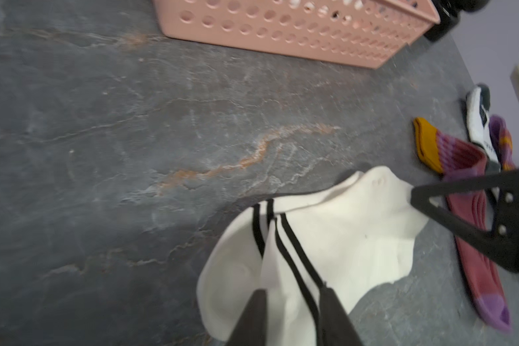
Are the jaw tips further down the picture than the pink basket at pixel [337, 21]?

yes

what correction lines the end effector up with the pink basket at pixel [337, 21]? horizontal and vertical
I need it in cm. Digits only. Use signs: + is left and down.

[-4.4, -11.4]

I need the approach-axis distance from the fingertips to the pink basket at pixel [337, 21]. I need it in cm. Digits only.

17.5

